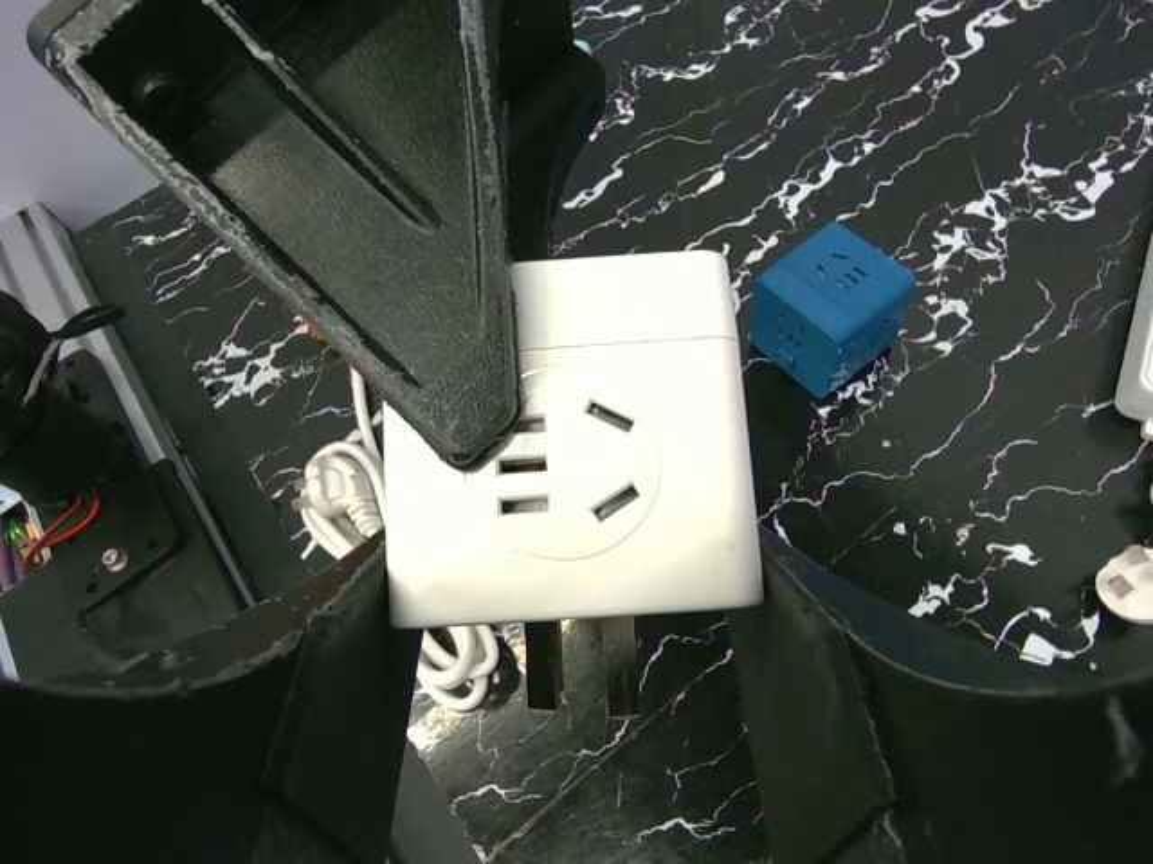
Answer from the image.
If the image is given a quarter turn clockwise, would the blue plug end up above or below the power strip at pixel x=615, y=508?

below

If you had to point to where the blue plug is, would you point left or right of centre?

right

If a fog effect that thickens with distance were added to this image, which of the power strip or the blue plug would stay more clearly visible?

the power strip

